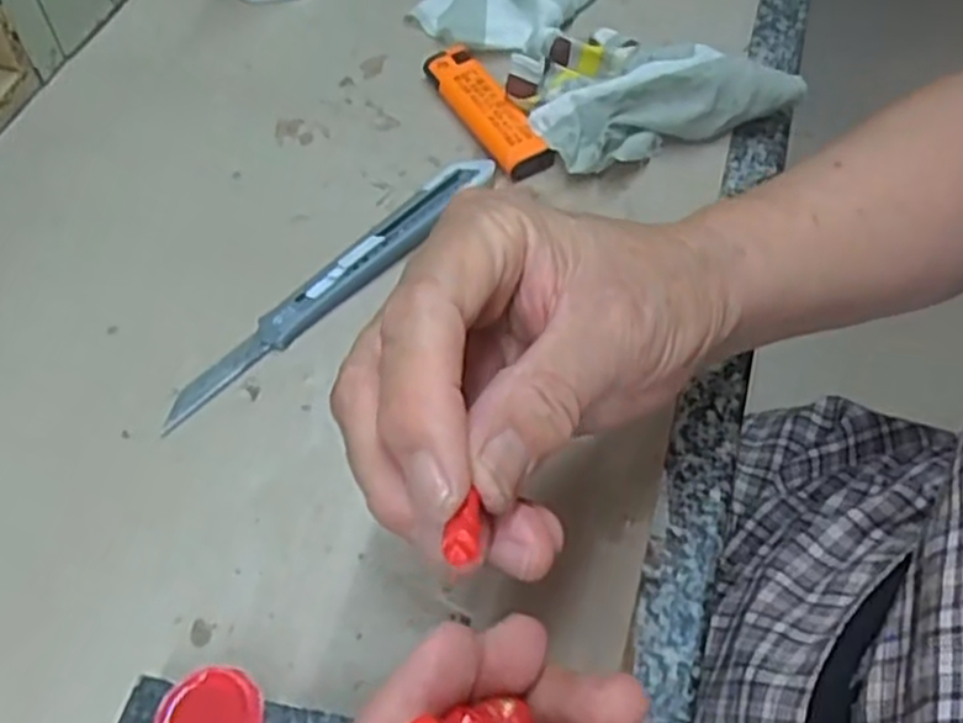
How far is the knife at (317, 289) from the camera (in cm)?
35.2
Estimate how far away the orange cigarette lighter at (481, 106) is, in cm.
41.1
